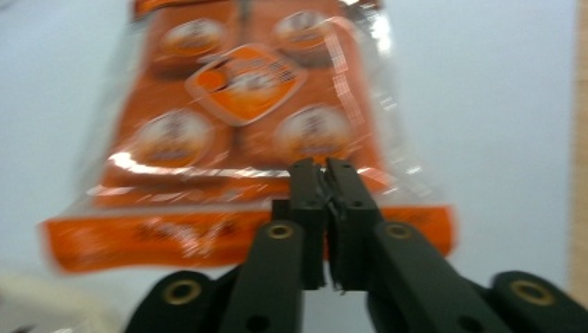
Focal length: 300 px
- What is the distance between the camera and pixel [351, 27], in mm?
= 206
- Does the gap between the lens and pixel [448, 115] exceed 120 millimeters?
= yes
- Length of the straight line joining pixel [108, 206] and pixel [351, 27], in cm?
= 18.3
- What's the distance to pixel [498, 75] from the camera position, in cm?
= 20.3
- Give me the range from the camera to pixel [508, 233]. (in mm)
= 148
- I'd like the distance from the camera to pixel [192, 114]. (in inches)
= 6.1
